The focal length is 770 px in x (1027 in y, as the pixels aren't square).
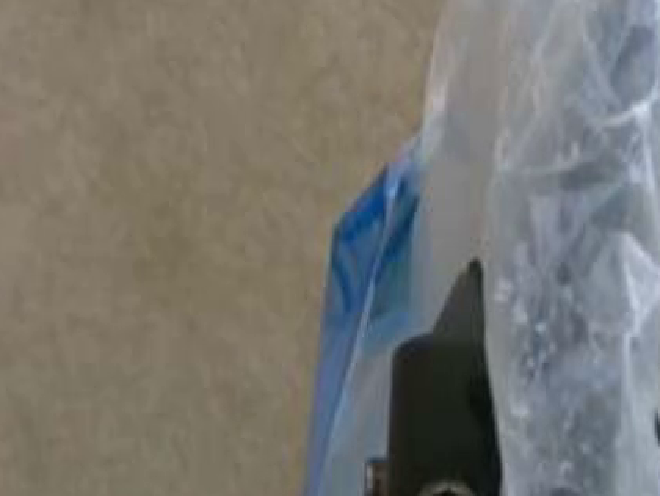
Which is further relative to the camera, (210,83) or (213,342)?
(210,83)

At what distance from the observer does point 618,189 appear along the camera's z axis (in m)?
0.097

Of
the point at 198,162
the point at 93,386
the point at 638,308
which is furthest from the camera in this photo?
the point at 198,162

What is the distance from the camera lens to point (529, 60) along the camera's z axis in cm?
11.0

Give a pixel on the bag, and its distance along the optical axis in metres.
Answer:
(580, 151), 0.099 metres

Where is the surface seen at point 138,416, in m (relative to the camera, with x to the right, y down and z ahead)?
(-0.104, 0.071, 0.437)

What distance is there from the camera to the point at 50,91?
19.25 inches

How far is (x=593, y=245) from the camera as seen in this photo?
3.79 inches

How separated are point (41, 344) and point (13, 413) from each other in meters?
0.032

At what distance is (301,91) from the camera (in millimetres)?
537

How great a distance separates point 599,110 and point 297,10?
0.476m

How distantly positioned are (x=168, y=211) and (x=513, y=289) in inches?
15.83

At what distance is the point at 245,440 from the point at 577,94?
370 mm

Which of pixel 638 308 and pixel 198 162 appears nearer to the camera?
pixel 638 308

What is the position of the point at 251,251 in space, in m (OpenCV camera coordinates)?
(-0.047, 0.003, 0.487)

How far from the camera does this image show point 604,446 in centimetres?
9.1

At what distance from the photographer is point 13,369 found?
0.430 metres

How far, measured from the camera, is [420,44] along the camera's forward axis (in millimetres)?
580
